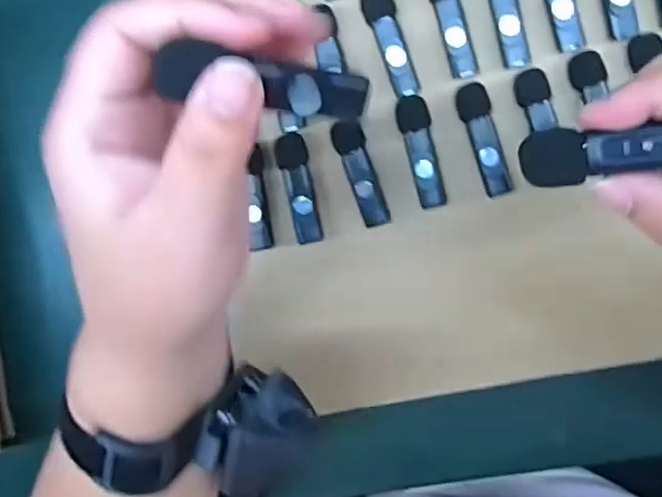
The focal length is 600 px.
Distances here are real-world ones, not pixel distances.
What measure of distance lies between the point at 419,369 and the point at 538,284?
9.0 centimetres

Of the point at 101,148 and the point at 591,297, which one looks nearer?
the point at 101,148

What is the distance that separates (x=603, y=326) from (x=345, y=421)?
163 millimetres

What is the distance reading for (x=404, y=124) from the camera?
0.337 meters

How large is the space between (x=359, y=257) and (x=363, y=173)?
54mm

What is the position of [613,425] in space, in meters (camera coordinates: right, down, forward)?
(0.164, 0.101, 0.356)

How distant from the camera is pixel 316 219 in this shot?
355 millimetres

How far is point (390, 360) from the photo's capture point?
0.373 metres

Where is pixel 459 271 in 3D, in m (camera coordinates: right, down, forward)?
(0.082, 0.013, 0.378)

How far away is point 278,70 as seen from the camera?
0.561ft

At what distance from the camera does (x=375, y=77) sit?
352 mm

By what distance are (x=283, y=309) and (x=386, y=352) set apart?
0.226 feet

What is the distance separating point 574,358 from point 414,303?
3.97 inches

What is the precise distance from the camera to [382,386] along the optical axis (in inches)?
14.59

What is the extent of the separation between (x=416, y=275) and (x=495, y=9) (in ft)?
0.543

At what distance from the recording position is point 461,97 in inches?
13.01

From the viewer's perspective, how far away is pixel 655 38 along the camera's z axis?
30.7cm

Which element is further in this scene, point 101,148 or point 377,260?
point 377,260

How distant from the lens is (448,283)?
0.378 meters

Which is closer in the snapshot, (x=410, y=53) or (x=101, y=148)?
(x=101, y=148)

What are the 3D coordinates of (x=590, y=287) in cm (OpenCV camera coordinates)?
(15.9, 2.2, 36.4)
